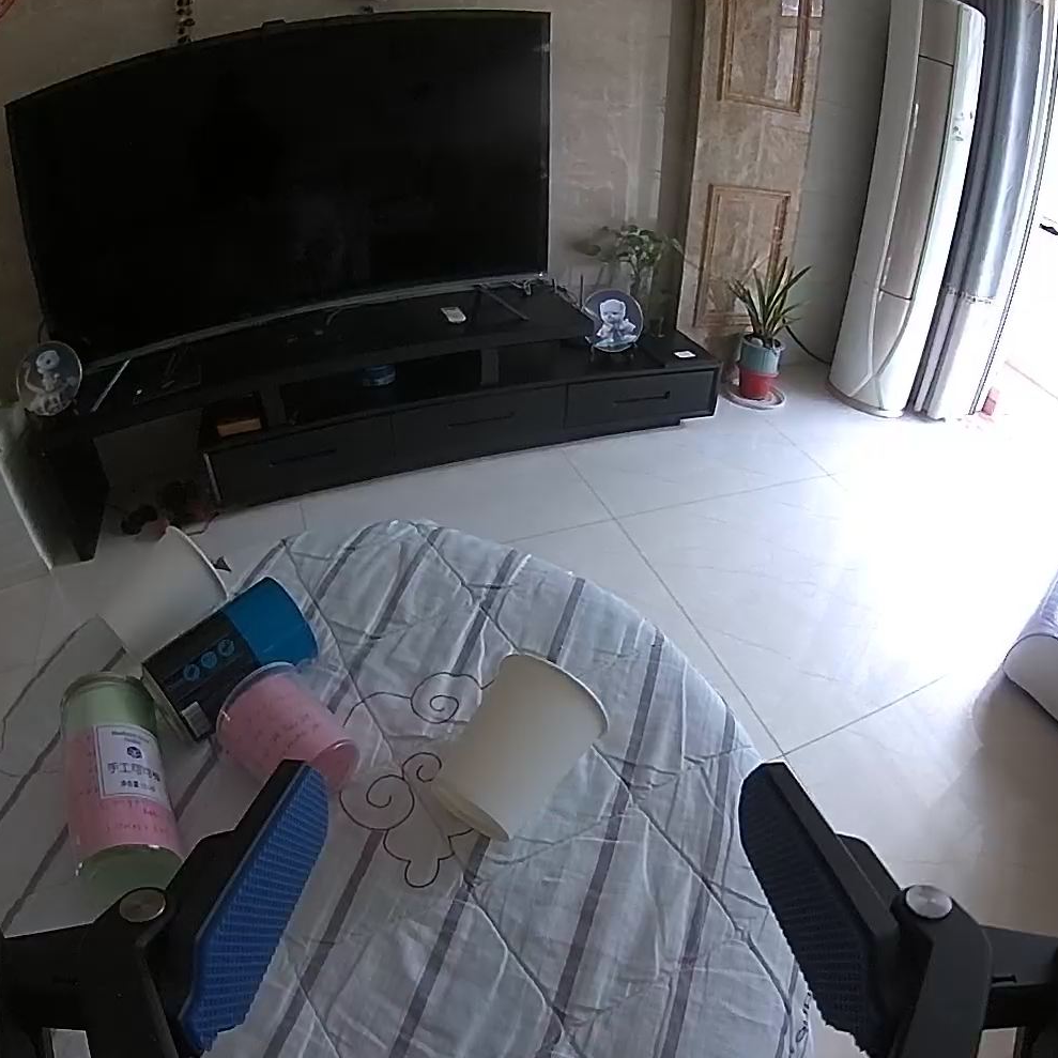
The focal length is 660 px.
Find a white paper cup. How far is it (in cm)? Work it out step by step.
Pixel: (539, 720)
Edge pixels: (472, 718), (561, 778)
Size in pixels = √((561 − 472)² + (778 − 718)²) = 107 px
Physical size ≈ 5.8 cm
Distance = focal length × physical size / size in pixels = 660 × 5.8 / 107 = 35.8 cm
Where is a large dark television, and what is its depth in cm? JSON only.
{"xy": [242, 180], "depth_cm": 130.5}
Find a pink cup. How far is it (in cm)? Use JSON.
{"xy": [272, 720], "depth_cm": 34.9}
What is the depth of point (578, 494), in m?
1.807
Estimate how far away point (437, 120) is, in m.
1.373
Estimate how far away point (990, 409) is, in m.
2.431
